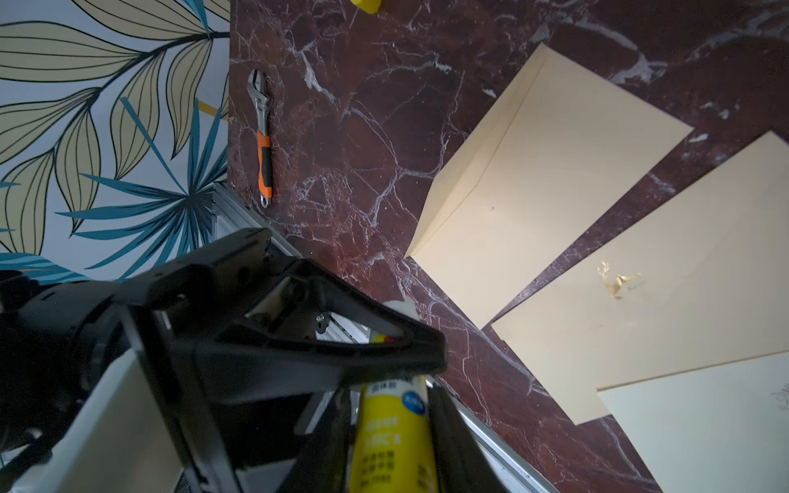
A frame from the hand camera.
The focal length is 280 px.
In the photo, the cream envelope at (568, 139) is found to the right of the gripper.
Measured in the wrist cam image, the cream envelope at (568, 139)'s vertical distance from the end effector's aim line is 58mm up.
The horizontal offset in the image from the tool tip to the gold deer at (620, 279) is 180mm right.
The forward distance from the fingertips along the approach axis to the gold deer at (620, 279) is 120mm.
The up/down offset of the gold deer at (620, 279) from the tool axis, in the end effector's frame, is 33mm down.
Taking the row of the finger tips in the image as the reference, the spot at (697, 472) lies below it.
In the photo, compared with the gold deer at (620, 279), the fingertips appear lower.
